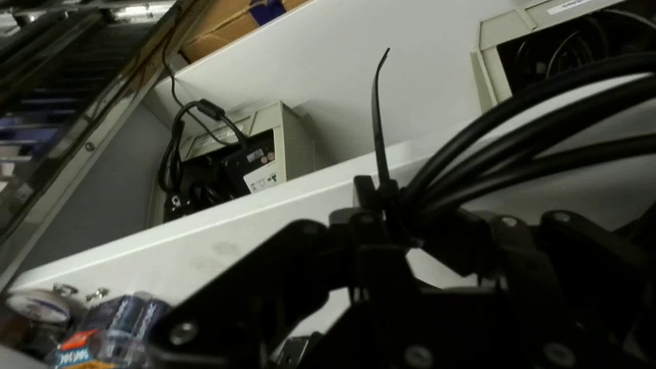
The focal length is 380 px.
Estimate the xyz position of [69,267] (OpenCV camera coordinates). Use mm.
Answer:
(-190, 60, 276)

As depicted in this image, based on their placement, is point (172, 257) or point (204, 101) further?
point (204, 101)

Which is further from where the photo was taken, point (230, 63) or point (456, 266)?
point (230, 63)

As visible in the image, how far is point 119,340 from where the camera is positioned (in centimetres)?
26.7

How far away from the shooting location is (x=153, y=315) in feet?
0.926

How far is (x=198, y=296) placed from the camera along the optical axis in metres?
0.089

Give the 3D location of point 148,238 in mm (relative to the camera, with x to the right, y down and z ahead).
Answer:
(-120, 35, 252)

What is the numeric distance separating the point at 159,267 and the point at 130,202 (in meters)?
0.279

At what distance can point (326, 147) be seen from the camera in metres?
0.578

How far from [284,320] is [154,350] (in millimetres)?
40

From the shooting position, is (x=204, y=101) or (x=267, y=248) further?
(x=204, y=101)

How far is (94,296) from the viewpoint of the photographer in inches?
11.49

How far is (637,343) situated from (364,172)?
122 millimetres

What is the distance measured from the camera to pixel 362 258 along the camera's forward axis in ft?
0.320

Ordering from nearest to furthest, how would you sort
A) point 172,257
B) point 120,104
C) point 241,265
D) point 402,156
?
point 241,265
point 402,156
point 172,257
point 120,104

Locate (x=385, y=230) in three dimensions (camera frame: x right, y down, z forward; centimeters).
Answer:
(1.9, 1.5, 12.3)

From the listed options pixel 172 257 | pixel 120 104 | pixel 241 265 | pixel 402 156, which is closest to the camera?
pixel 241 265

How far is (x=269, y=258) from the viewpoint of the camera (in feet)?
0.341

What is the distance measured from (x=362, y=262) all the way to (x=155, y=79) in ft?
1.881

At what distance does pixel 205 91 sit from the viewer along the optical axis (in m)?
0.535

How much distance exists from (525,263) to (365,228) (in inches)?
1.80

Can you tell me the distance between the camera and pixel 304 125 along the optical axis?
55.6 cm

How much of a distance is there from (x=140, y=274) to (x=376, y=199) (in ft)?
0.673
